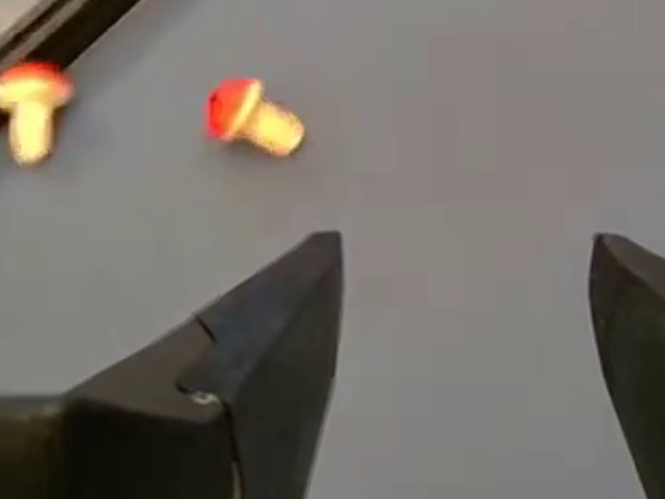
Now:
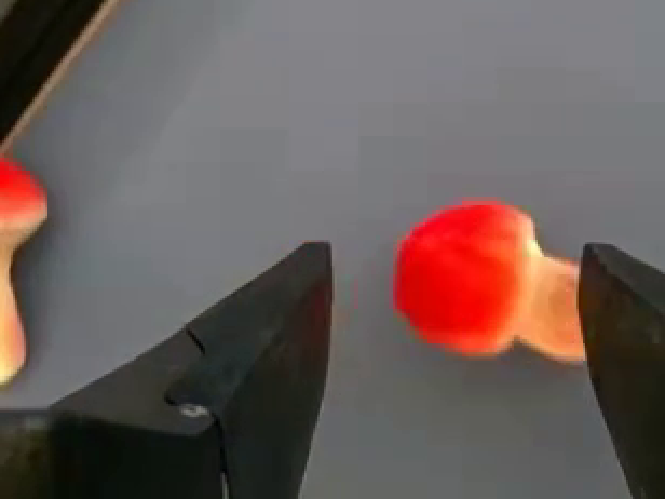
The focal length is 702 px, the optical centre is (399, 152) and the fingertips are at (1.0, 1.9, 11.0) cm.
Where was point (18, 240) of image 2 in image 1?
[60, 97]
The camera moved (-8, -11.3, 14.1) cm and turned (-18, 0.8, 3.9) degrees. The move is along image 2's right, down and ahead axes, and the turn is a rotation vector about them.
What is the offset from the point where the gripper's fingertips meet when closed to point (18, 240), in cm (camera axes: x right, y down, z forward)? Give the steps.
Same point in image 1: (60, 97)
Lens distortion: small
With the camera's turn undone = (60, 97) rotated by (18, -0.8, -3.9) degrees = (11, -113)
Parallax in y = -113 − 240 = -353 px
Pixels from centre = -113 − 152 = -265 px
Depth = (focal length × move down − pixels from centre × move ahead) ÷ parallax = (702 × (-11.3) − (-265) × 14.1) ÷ (-353) = (-7932.6 − (-3736.5)) ÷ (-353) = -4196.1 ÷ (-353) = 11.9 cm
Right of the camera = (x − centre x) × depth ÷ focal length = (18 − 399) × 11.9 ÷ 702 = -6.5 cm
Down from the camera = (y − centre y) × depth ÷ focal length = (240 − 152) × 11.9 ÷ 702 = 1.5 cm
From the fingertips = (right, down, depth) − fingertips = (-6.5, 1.5, 11.9) − (1.0, 1.9, 11.0) = (-7.5, -0.4, 0.9) cm
Between the fingers? no
